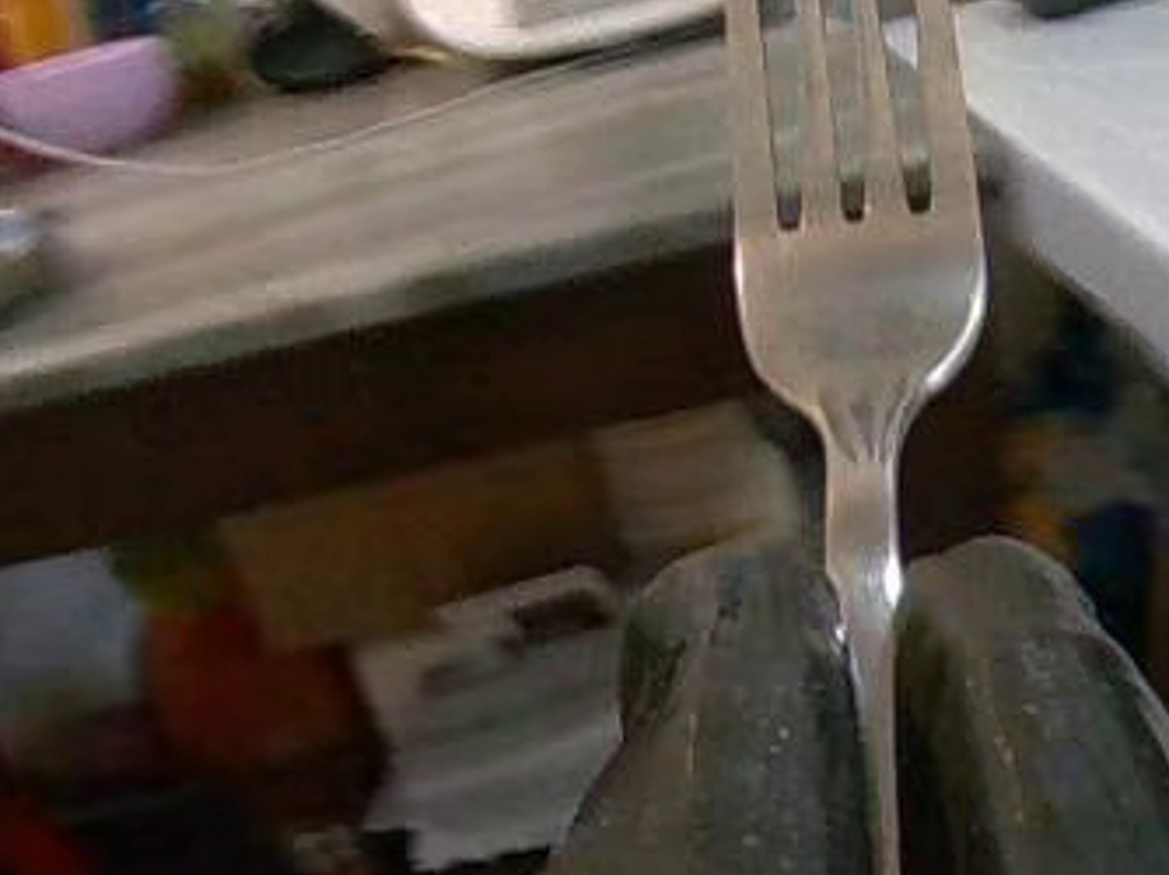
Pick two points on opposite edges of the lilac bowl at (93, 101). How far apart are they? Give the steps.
True span: about 11.8 cm
Opposite edges: (4, 125), (176, 79)
Span in pixels = sqrt((176 - 4)^2 + (125 - 79)^2) = 178 px
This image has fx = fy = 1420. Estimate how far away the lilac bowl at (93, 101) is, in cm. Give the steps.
Depth = focal length * true span / span in pixels = 1420 * 11.8 / 178 = 94.1 cm
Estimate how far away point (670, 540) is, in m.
1.197
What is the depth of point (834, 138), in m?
0.123
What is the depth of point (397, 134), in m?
0.822
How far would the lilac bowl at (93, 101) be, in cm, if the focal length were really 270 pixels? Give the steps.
Depth = focal length * true span / span in pixels = 270 * 11.8 / 178 = 17.9 cm
